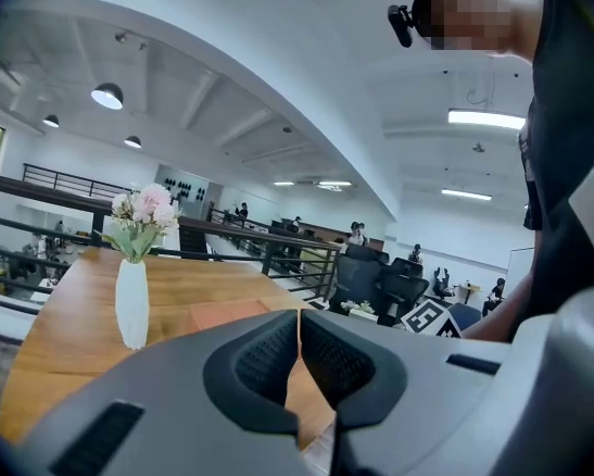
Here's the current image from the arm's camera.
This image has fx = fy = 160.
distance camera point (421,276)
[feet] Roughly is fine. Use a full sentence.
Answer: The depth at point (421,276) is 5 feet.
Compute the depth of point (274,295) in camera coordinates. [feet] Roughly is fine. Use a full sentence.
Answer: The z-distance from the camera to point (274,295) is 3 feet.
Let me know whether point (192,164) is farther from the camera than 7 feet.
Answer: yes
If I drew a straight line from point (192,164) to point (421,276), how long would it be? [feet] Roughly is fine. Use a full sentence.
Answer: Going straight from point (192,164) to point (421,276) covers 22 feet.
